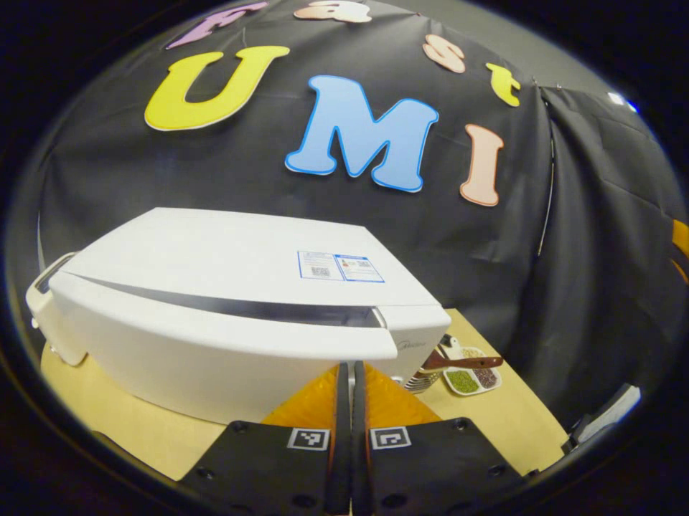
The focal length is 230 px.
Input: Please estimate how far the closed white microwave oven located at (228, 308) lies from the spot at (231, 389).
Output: Around 78 mm.
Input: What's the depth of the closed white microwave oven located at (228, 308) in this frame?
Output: Around 163 mm.
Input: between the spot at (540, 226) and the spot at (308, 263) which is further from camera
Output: The spot at (540, 226).
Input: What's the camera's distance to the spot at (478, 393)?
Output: Around 369 mm.
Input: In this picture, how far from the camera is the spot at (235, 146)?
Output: Around 417 mm.
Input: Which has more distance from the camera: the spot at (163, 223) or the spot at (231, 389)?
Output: The spot at (163, 223).
